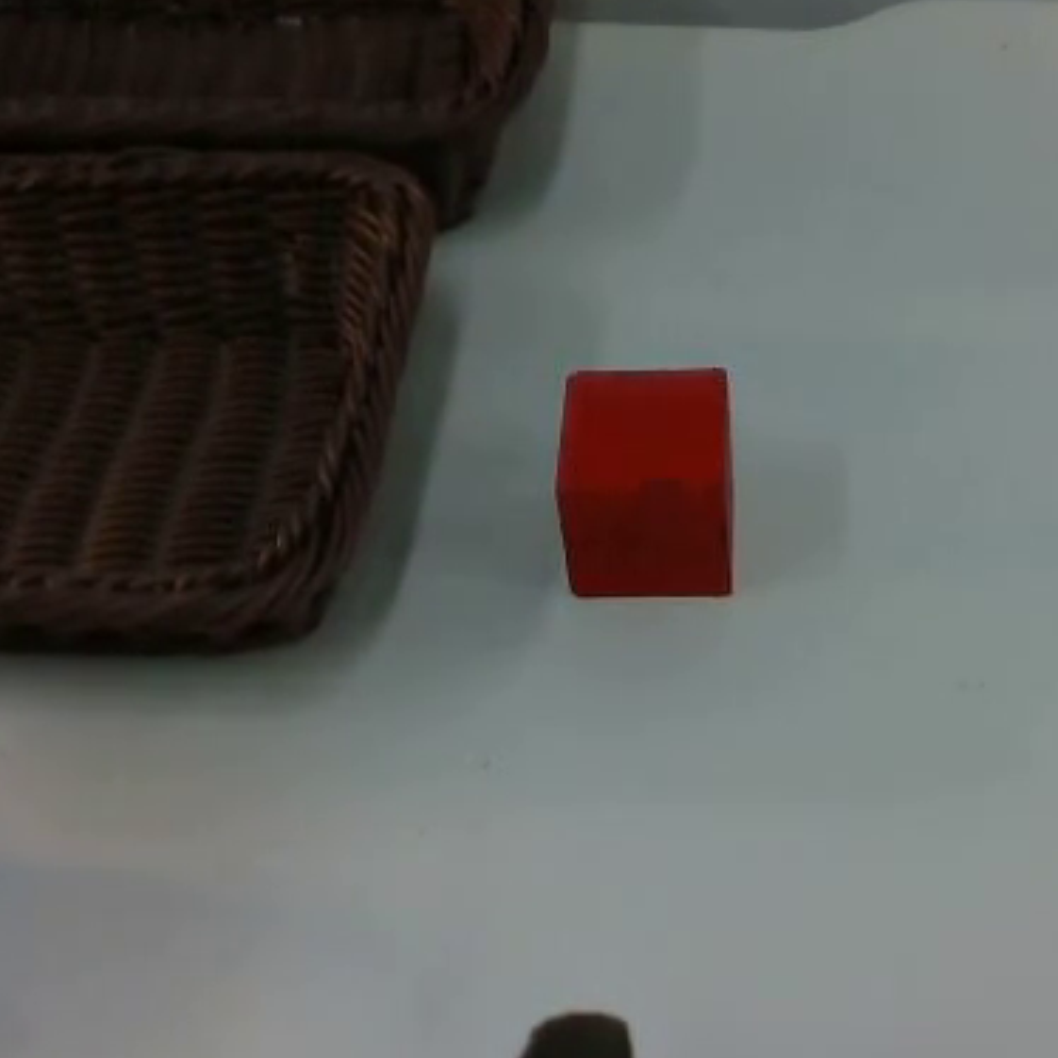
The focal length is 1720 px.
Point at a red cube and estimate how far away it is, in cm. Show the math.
Position in the image: (646, 437)
Opposite edges: (644, 371), (644, 595)
Size in the image = 595 - 371 = 224 px
Physical size: about 6.6 cm
Depth = focal length * physical size / size in the image = 1720 * 6.6 / 224 = 50.7 cm
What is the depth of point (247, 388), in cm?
56.8
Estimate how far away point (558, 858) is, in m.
0.461
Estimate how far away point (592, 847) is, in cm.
46.3
